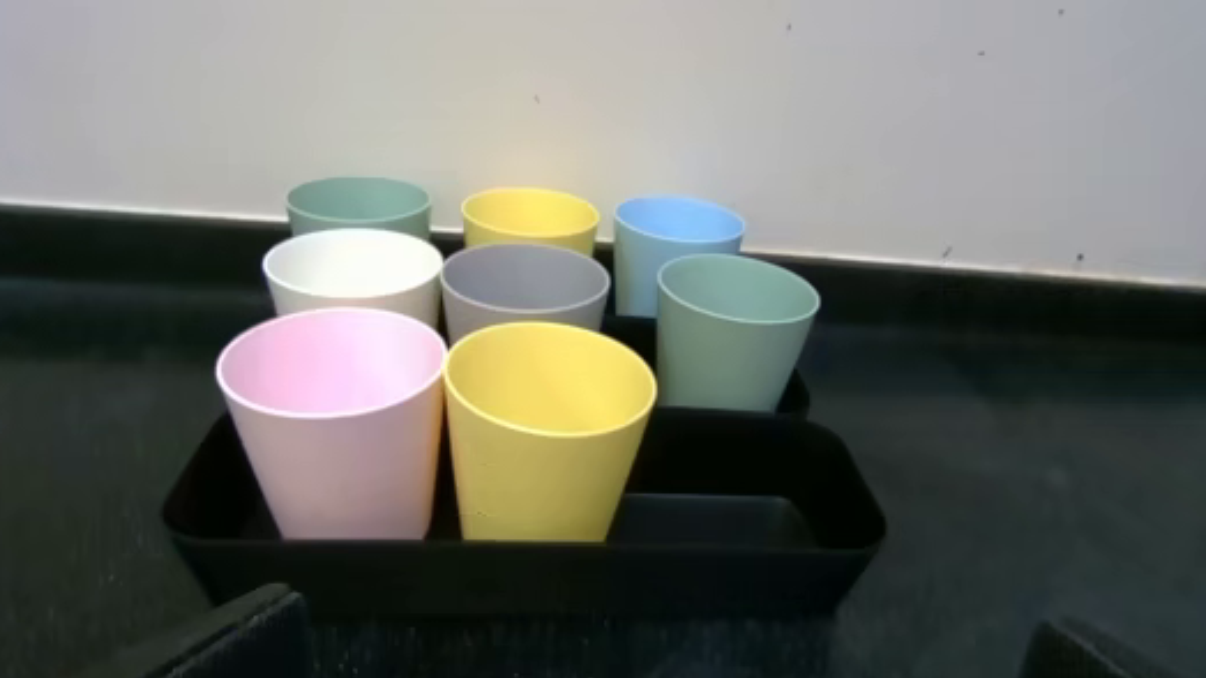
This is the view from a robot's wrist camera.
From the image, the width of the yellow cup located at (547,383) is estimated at 66 mm.
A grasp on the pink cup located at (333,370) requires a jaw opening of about 65 mm.
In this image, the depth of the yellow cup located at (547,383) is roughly 312 mm.
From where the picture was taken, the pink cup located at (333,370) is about 290 mm away.
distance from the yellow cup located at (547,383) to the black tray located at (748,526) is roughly 116 mm
